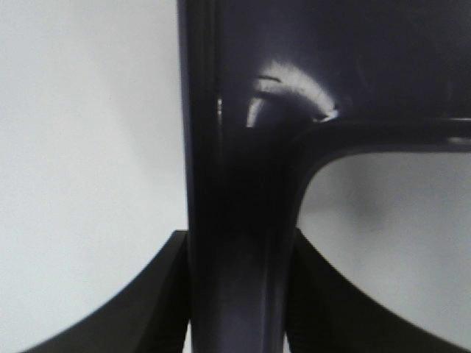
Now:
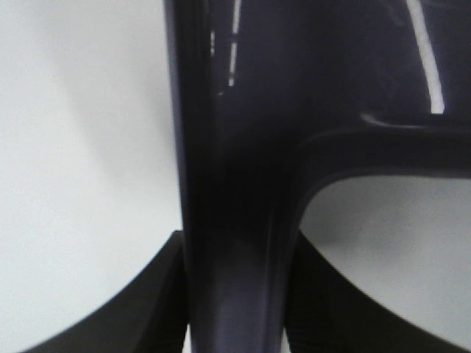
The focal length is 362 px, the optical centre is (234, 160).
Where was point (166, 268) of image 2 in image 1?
on the gripper
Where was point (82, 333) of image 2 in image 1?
on the gripper
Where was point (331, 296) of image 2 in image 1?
on the gripper
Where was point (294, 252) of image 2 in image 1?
on the gripper
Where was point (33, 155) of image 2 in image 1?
[83, 166]
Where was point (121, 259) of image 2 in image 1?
hidden
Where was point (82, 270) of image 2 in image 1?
[119, 273]
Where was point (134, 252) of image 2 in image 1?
hidden
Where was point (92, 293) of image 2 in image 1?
hidden
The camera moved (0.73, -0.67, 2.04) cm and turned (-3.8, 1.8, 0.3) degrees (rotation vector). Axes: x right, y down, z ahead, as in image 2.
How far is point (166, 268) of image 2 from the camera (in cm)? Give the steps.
Match in image 1: it moves with the camera, so can't triangulate
Estimated depth ≈ 9.1 cm
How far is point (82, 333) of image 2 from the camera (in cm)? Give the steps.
Match in image 1: it moves with the camera, so can't triangulate
Estimated depth ≈ 6.5 cm
